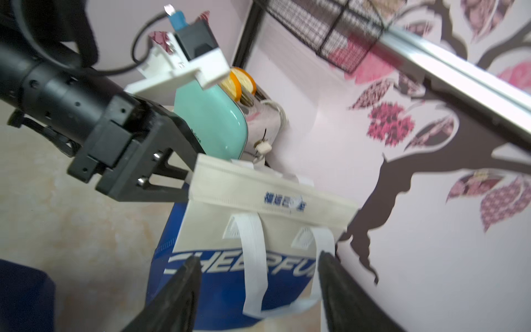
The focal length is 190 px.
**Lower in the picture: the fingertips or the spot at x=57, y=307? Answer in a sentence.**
In the picture, the spot at x=57, y=307 appears lower than the fingertips.

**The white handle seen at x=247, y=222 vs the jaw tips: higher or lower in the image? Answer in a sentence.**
The white handle seen at x=247, y=222 is higher in the image.

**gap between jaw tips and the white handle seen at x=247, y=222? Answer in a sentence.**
I'd put it at 6.4 cm.

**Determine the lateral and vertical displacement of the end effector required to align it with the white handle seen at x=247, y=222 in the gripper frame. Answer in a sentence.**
It's 1.0 cm left and 2.7 cm down in the gripper's frame.

